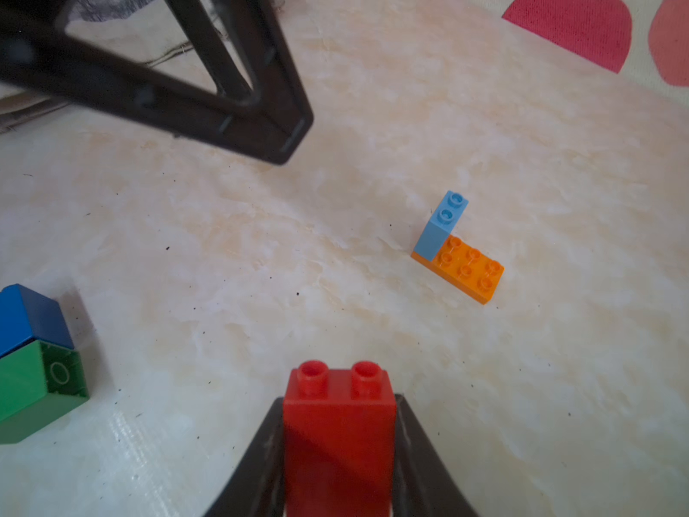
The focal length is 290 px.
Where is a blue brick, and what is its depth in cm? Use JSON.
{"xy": [452, 207], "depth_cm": 20.0}
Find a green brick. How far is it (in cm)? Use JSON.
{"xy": [16, 395], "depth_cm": 14.9}
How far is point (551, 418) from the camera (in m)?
0.185
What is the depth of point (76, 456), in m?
0.164
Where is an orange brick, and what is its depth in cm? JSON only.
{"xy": [460, 264], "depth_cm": 22.3}
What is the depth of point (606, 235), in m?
0.256
